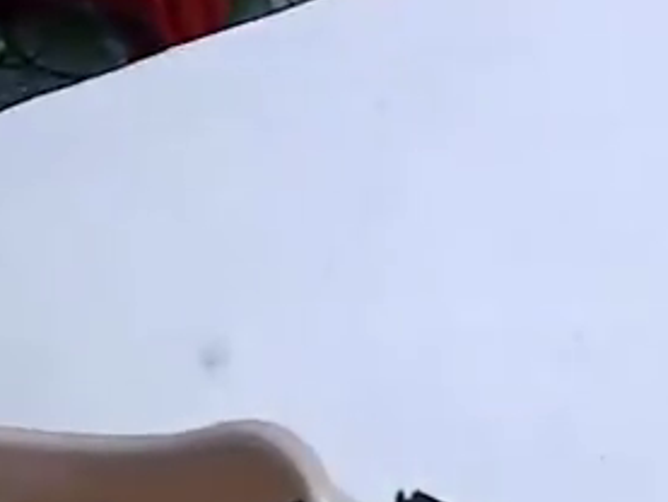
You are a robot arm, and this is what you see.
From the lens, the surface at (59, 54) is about 146.9 centimeters away.
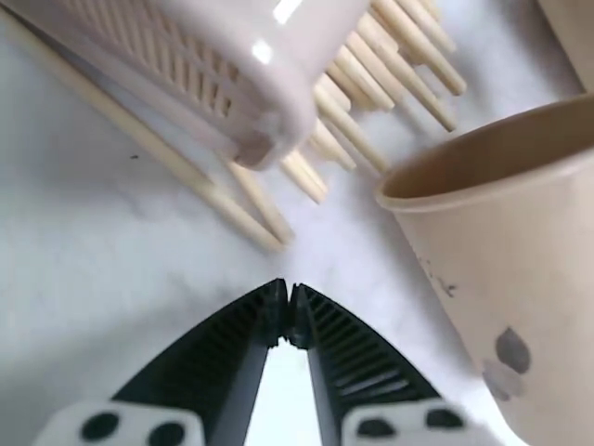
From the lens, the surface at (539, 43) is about 18.0 centimeters away.
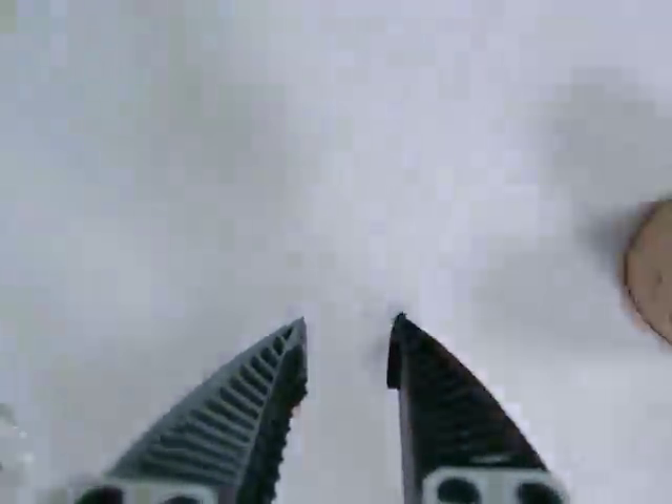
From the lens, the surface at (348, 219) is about 22.0 centimeters away.
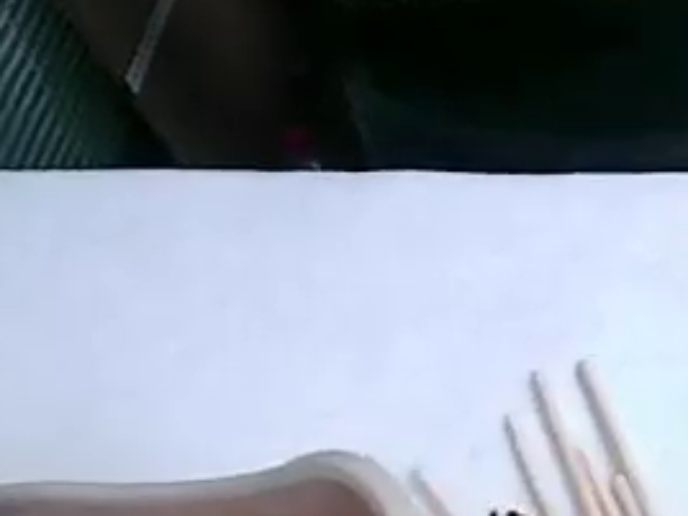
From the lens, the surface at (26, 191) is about 57.6 centimeters away.
